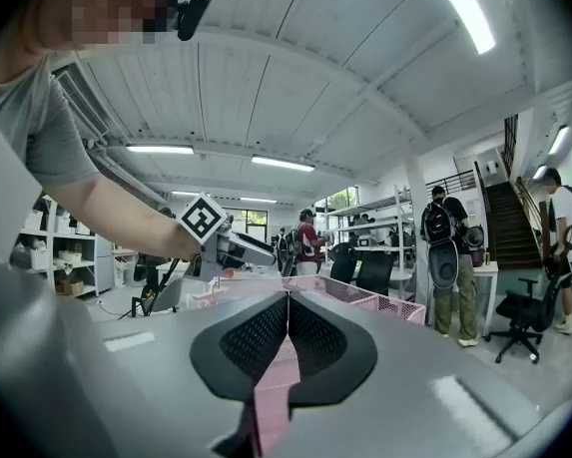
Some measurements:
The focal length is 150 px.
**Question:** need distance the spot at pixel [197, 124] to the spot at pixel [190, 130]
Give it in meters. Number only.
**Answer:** 0.226

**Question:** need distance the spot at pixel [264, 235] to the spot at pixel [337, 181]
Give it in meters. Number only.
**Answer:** 2.865

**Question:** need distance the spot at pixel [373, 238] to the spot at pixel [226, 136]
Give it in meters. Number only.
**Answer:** 3.315

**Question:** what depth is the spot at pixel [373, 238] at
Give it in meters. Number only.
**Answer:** 2.689

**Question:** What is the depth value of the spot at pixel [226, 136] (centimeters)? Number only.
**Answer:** 222.0

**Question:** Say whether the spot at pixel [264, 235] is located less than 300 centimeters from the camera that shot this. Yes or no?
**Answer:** no

